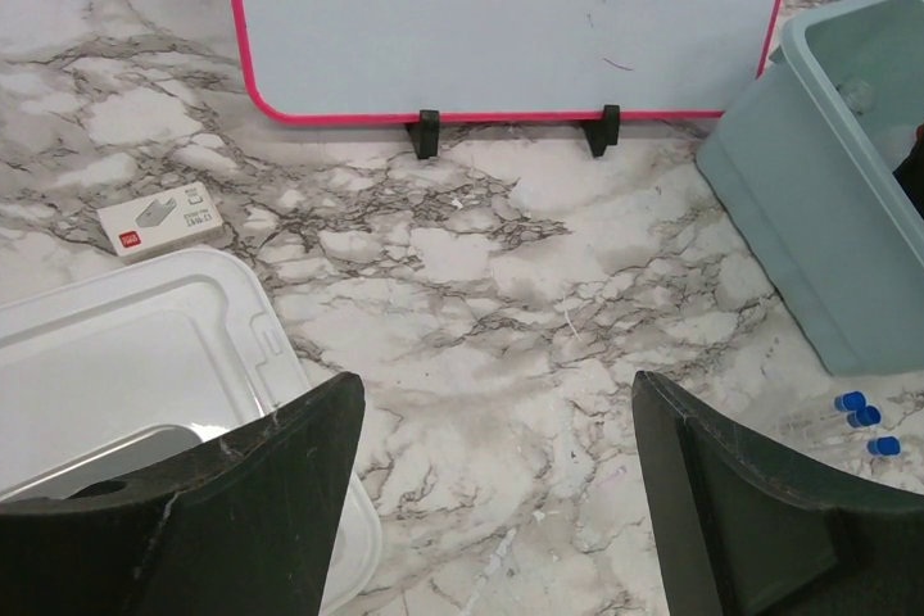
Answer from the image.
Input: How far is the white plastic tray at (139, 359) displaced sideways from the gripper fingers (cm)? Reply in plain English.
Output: For the fingers to line up with the white plastic tray at (139, 359), the hand should shift 19.6 centimeters to the left.
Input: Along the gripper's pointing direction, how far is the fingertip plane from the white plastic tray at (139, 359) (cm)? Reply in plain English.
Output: For the fingertips to be even with the white plastic tray at (139, 359), the arm must advance 8.8 centimeters.
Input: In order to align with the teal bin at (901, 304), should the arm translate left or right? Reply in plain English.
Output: In this image, the teal bin sits on the gripper's right.
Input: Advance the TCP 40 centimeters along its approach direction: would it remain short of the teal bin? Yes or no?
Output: No
